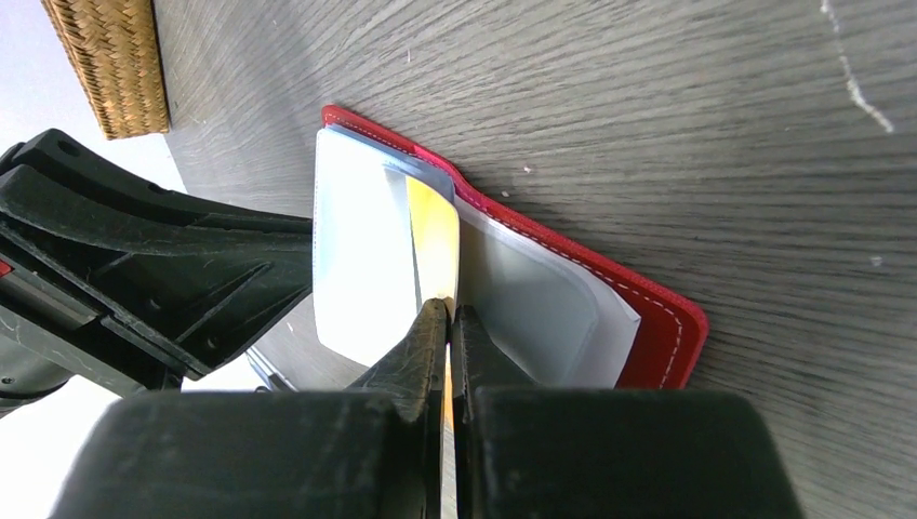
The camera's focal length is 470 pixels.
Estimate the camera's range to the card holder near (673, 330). 9.9 cm
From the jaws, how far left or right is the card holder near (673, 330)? 4.8 cm to the right
